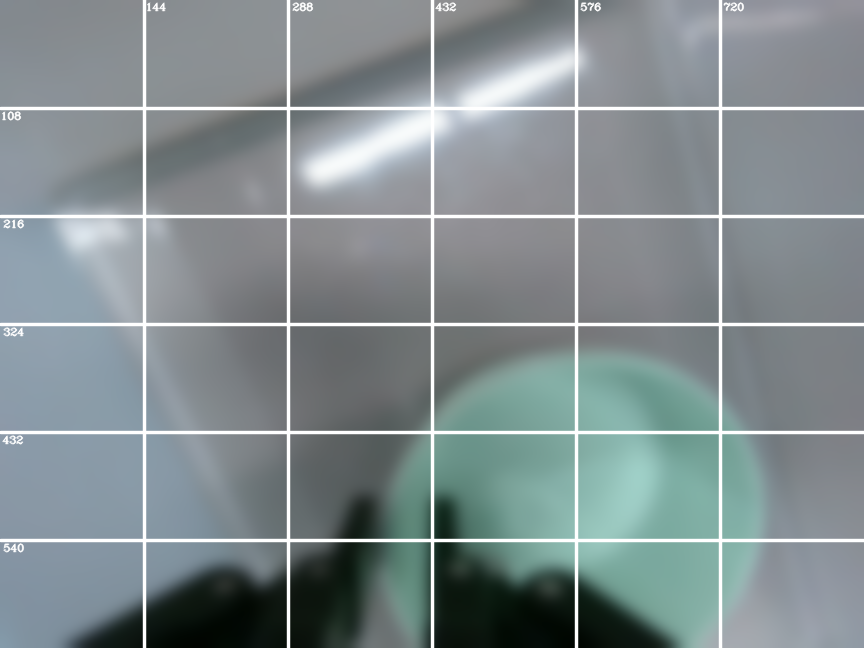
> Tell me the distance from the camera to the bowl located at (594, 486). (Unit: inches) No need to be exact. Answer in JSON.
{"value_in": 8}
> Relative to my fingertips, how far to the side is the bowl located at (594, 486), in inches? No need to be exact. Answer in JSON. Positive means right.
{"right_in": 3}
